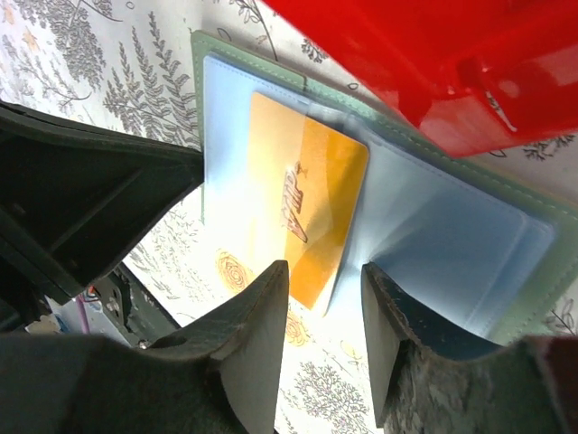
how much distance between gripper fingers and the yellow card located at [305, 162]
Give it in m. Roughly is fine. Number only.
0.04
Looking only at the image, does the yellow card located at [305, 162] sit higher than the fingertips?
yes
